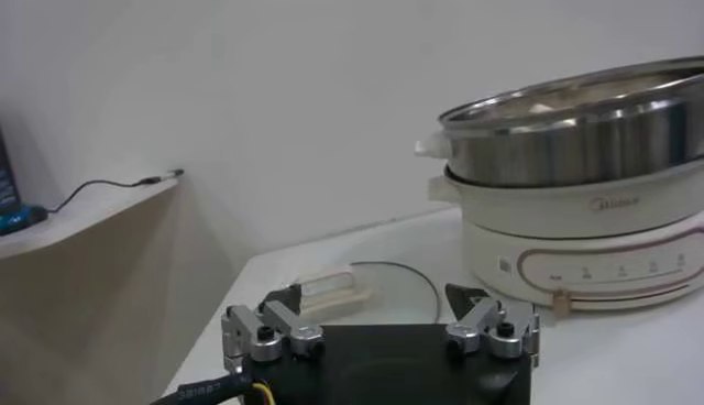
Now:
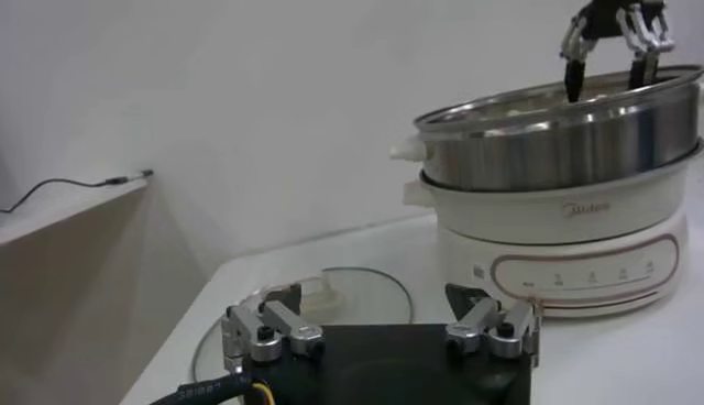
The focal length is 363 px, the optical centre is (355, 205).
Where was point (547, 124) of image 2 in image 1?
[574, 121]
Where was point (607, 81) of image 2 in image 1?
[636, 72]
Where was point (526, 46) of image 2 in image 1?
[550, 37]
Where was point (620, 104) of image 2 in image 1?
[650, 99]
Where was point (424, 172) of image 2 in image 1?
[448, 168]
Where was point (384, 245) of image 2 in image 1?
[408, 240]
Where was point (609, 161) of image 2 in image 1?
[639, 156]
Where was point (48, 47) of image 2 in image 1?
[86, 55]
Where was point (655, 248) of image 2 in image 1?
[686, 241]
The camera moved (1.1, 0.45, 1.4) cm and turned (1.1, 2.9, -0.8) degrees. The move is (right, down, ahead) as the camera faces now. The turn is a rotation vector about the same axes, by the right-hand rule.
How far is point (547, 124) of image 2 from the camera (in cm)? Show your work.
In image 1: (574, 121)
Lens distortion: small
Corrected for the turn = (574, 121) rotated by (-1.1, -2.9, 0.8) degrees = (550, 133)
Disparity in y = 133 - 124 = 9 px, too small to triangulate
Depth by eye: about 31.1 cm
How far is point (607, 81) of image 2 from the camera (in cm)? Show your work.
In image 1: (636, 72)
Lens distortion: small
Corrected for the turn = (636, 72) rotated by (-1.1, -2.9, 0.8) degrees = (608, 88)
Disparity in y = 88 - 81 = 7 px, too small to triangulate
Depth by eye: about 47.5 cm
